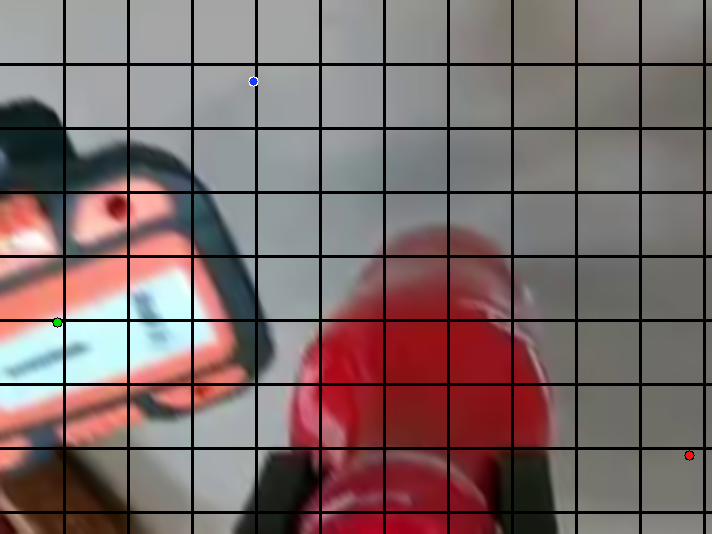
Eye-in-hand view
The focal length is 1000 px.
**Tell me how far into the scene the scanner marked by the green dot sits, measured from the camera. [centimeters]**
Looks like 24.6 centimeters.

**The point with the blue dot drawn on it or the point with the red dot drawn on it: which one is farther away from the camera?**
The point with the blue dot drawn on it, it's more distant.

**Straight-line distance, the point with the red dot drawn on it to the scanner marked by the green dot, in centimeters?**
They're about 28.5 centimeters apart.

